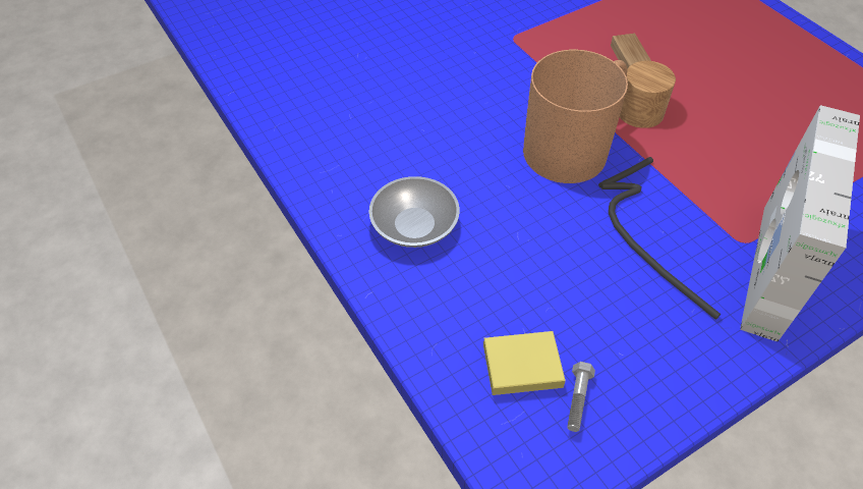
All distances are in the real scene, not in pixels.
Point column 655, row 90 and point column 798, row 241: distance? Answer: 0.27 m
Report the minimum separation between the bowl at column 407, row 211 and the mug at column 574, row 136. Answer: 0.10 m
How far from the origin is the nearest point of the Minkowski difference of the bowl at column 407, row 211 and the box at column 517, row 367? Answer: 0.10 m
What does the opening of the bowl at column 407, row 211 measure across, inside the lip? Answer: 0.08 m
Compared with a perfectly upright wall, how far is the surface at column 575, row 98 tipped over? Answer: 1°
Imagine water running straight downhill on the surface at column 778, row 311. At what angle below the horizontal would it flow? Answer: 90°
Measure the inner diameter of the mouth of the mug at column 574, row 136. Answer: 0.09 m
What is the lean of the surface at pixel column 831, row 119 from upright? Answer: 90°
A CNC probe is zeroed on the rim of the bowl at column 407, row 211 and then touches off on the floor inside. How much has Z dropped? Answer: 0.02 m
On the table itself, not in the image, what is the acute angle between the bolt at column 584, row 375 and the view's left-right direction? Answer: 74°
